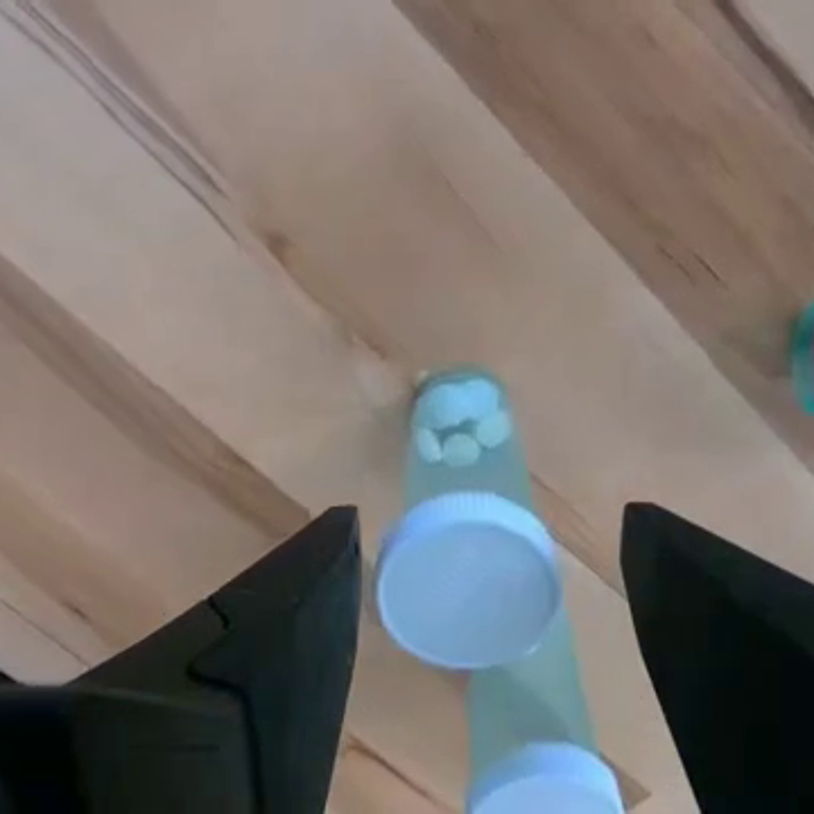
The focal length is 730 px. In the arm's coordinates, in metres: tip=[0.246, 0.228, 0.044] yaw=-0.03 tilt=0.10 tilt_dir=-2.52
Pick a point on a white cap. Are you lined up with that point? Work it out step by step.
White cap: at (471, 598)
Going straight down, the gripper lands at: (502, 531)
Error right in the image ≈ -0.005 m
Error up in the image ≈ -0.004 m
Image right, in the arm's axes = (cos(yaw), sin(yaw)) = (cos(-0.03), sin(-0.03)) = (1.000, -0.030)
Image up, in the arm's axes = (-sin(yaw), cos(yaw)) = (0.030, 1.000)
Move = error right × image right + error up × image up = -0.005 × (1.000, -0.030) + (-0.004) × (0.030, 1.000) = (-0.005, -0.004) m
New position = tip + move = (0.246, 0.228) + (-0.005, -0.004) = (0.241, 0.224) m
Distance to move = √((-0.005)² + (-0.004)²) = 0.006 m
Lined up (within 0.02 m)? 0.006 < 0.02, so yes
